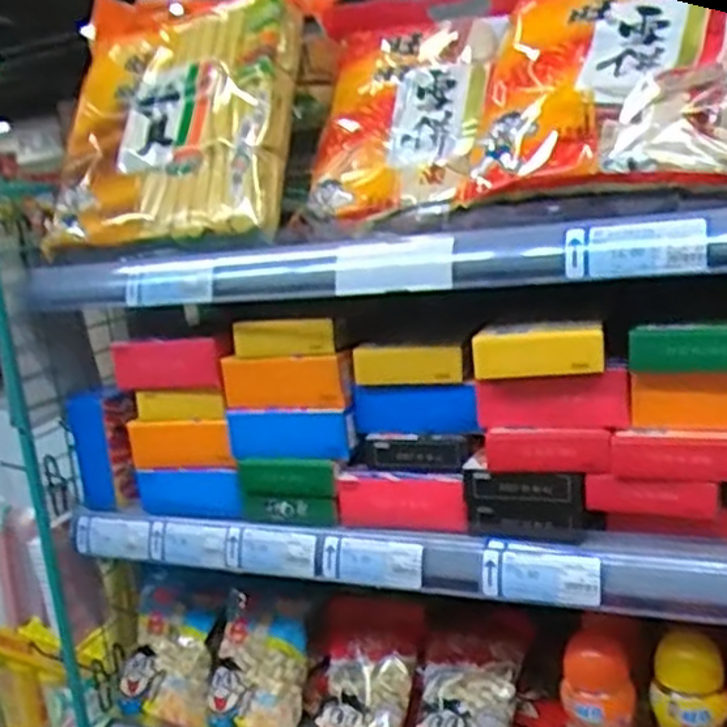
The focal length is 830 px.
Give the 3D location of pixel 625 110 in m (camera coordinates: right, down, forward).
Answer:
(0.187, -0.180, 0.596)

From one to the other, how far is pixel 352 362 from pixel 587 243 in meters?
0.238

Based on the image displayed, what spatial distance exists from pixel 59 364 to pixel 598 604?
60.4 cm

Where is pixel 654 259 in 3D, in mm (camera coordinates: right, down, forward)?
(198, -71, 569)

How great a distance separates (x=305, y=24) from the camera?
78.8 centimetres

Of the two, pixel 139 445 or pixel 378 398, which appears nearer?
pixel 378 398

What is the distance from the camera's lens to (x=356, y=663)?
86.0cm

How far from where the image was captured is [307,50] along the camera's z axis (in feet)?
2.635

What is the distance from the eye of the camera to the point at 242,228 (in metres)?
0.722

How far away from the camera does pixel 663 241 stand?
571mm

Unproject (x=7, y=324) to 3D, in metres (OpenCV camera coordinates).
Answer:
(-0.355, -0.038, 0.823)

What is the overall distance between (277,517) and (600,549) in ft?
0.964

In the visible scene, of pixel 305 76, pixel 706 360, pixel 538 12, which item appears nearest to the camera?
pixel 706 360

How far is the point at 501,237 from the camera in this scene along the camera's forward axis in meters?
0.623

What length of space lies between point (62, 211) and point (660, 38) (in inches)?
22.68

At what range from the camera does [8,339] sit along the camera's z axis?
2.668 feet

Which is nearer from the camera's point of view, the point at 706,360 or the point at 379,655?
the point at 706,360

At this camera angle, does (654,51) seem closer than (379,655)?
Yes

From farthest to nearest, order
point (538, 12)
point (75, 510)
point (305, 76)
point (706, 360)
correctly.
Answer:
point (75, 510) > point (305, 76) > point (538, 12) > point (706, 360)

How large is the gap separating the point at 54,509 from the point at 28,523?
5.1 cm

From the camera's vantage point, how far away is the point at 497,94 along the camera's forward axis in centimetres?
67.9

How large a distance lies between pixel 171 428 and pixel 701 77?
55.7 cm

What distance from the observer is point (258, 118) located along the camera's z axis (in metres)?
0.746
